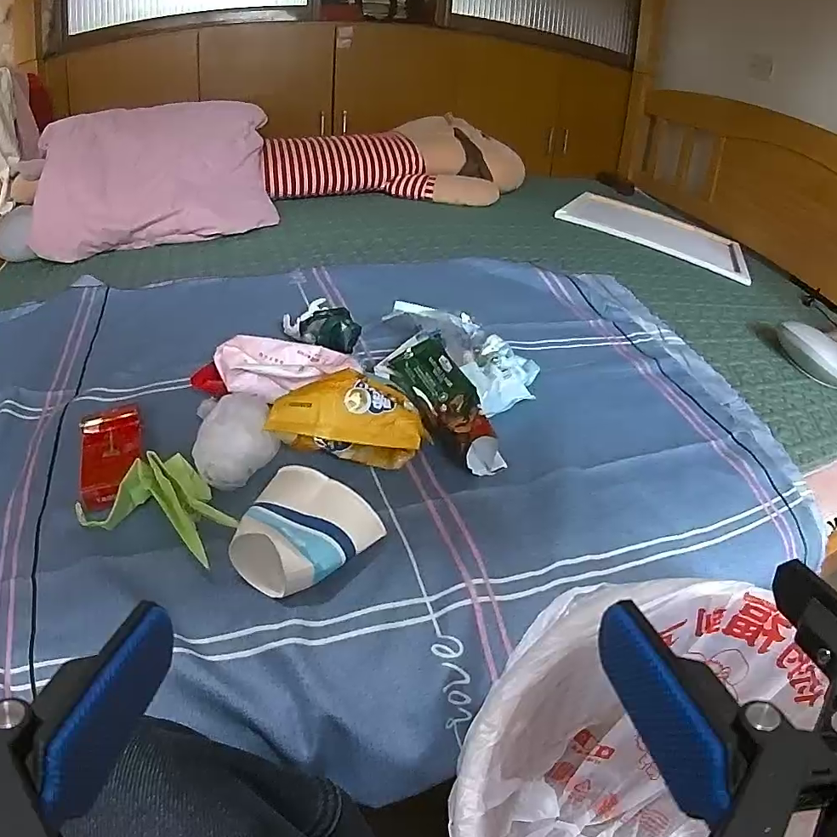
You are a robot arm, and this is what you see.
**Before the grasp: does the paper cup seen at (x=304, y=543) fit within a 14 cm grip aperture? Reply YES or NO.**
YES

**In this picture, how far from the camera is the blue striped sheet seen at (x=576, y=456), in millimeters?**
451

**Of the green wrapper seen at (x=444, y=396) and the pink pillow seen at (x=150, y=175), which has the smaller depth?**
green wrapper

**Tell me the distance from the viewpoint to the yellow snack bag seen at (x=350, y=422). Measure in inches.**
14.8

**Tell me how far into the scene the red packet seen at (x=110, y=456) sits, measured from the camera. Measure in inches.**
15.5

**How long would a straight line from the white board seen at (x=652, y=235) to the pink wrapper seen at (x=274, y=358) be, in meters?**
1.090

